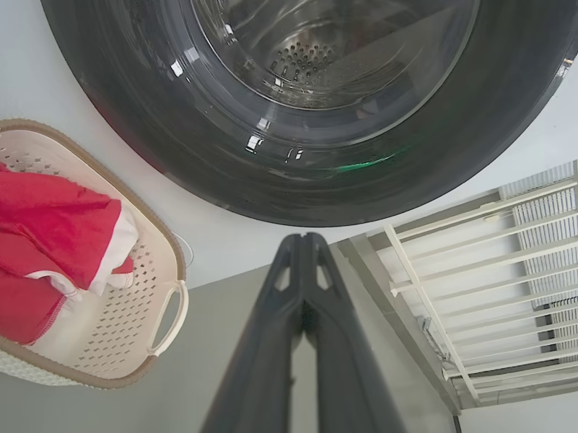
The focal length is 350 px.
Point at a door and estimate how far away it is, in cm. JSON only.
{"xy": [309, 172], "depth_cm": 43.3}
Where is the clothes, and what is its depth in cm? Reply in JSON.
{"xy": [0, 237], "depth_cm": 37.3}
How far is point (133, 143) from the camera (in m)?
0.405
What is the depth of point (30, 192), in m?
0.402
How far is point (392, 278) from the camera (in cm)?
203.4
